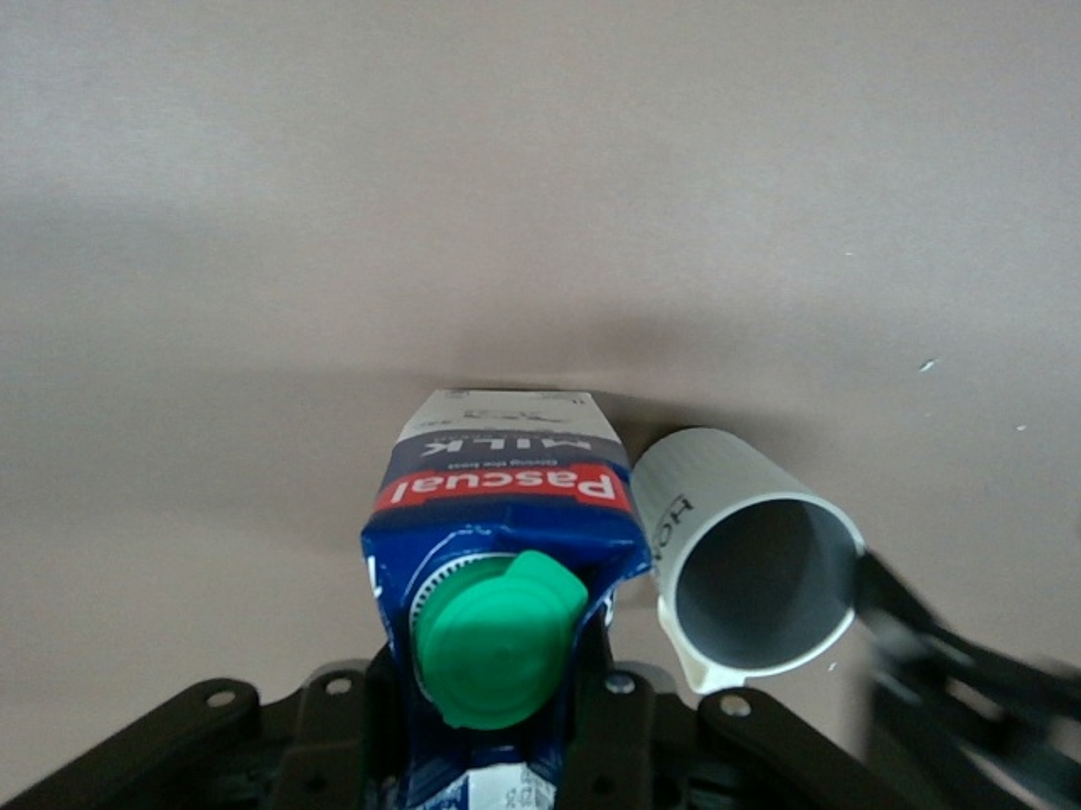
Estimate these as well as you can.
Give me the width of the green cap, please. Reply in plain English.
About 3.0 centimetres.
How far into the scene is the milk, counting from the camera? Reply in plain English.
13.6 centimetres from the camera.
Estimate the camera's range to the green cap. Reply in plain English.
I'd say 12.2 centimetres.
